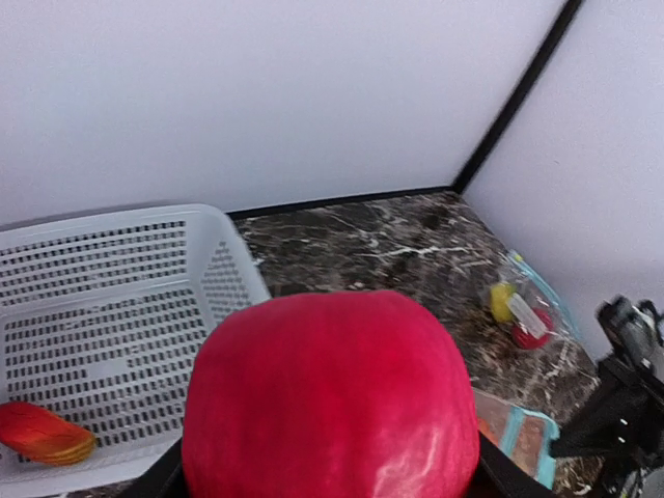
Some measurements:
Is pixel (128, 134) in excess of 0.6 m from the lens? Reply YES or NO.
NO
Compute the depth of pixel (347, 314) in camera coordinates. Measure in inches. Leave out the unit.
3.0
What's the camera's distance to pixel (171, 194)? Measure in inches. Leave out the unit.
19.1
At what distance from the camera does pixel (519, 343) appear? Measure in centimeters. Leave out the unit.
55.5
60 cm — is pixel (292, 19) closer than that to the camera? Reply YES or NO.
YES
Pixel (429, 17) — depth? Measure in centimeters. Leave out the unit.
46.0
